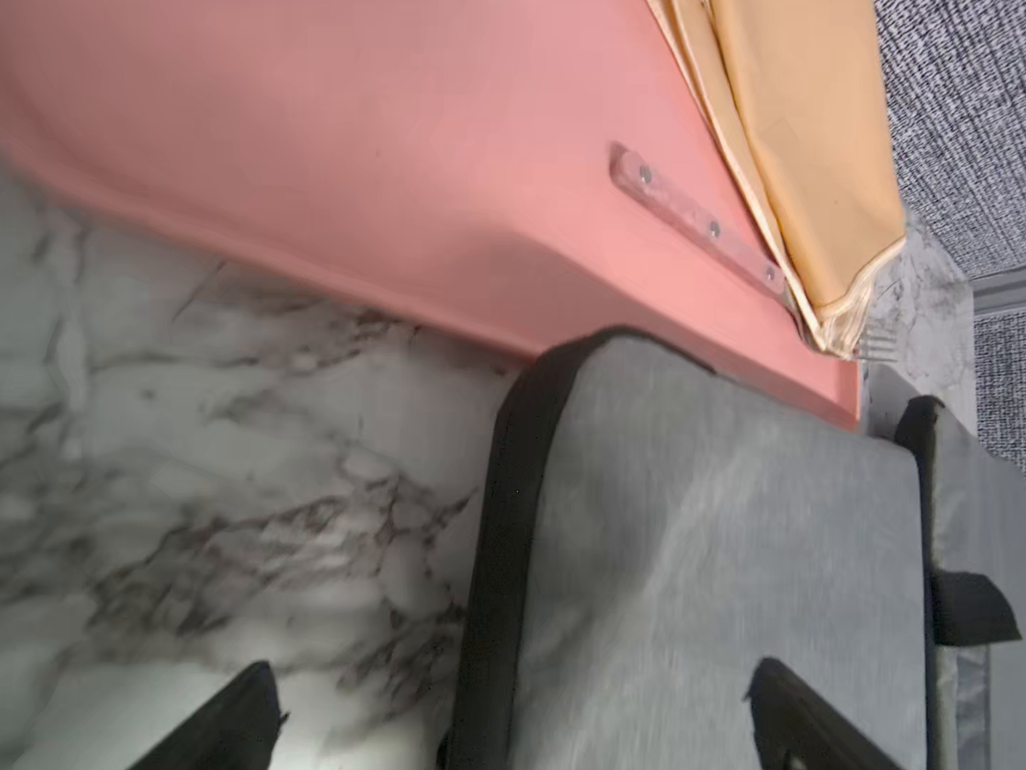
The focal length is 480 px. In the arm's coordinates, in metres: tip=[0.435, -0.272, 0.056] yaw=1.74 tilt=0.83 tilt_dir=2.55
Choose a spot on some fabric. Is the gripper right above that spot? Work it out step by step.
Fabric: at (690, 573)
Where the gripper would land: (399, 618)
Offset right in the picture ≈ 0.062 m
Offset up in the picture ≈ 0.012 m
Picture right, in the arm's axes = (cos(yaw), sin(yaw)) = (cos(1.74), sin(1.74)) = (-0.168, 0.986)
Picture up, in the arm's axes = (-sin(yaw), cos(yaw)) = (-0.986, -0.168)
Move = offset right × picture right + offset up × picture up = 0.062 × (-0.168, 0.986) + 0.012 × (-0.986, -0.168) = (-0.022, 0.059) m
New position = tip + move = (0.435, -0.272) + (-0.022, 0.059) = (0.413, -0.213) m
Length of the move = √((-0.022)² + 0.059²) = 0.063 m
Lined up (within 0.02 m)? 0.063 ≥ 0.02, so no
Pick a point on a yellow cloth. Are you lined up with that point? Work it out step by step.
Yellow cloth: at (775, 44)
Where the gripper would land: (399, 618)
Offset right in the picture ≈ 0.172 m
Offset up in the picture ≈ 0.224 m
Picture right, in the arm's axes = (cos(yaw), sin(yaw)) = (cos(1.74), sin(1.74)) = (-0.168, 0.986)
Picture up, in the arm's axes = (-sin(yaw), cos(yaw)) = (-0.986, -0.168)
Move = offset right × picture right + offset up × picture up = 0.172 × (-0.168, 0.986) + 0.224 × (-0.986, -0.168) = (-0.250, 0.132) m
New position = tip + move = (0.435, -0.272) + (-0.250, 0.132) = (0.185, -0.140) m
Length of the move = √((-0.250)² + 0.132²) = 0.283 m
Lined up (within 0.02 m)? 0.283 ≥ 0.02, so no
